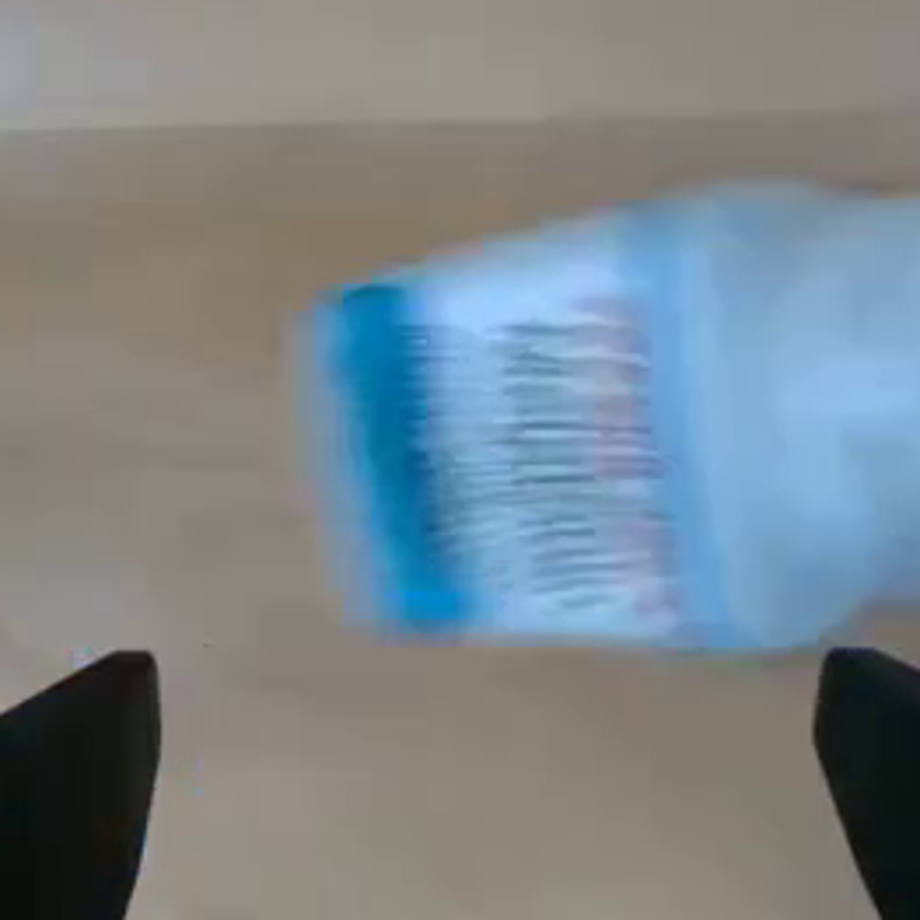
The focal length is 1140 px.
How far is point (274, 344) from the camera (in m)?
0.212
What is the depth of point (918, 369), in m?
0.107
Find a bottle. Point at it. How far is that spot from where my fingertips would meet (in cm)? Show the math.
Where the fingertips would meet: at (487, 692), depth ≈ 10.9 cm
Bottle: at (687, 421), depth ≈ 11.8 cm
Ahead = object depth − fingertip depth = 11.8 − 10.9 = 0.9 cm
Right of the fingertips ≈ 2.2 cm
Down from the fingertips ≈ -2.7 cm
Total distance = √(ahead² + right² + down²) = √(0.9² + 2.2² + (-2.7)²) = 3.6 cm
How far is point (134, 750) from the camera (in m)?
0.097
